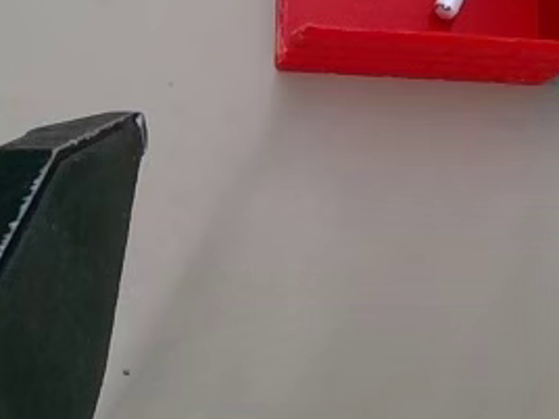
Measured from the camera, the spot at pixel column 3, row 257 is 66 millimeters away.
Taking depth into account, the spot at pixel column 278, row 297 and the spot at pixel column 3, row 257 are 137 millimeters apart.
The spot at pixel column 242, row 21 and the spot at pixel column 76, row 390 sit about 140 millimeters from each other.
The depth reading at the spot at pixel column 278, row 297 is 200 millimeters.
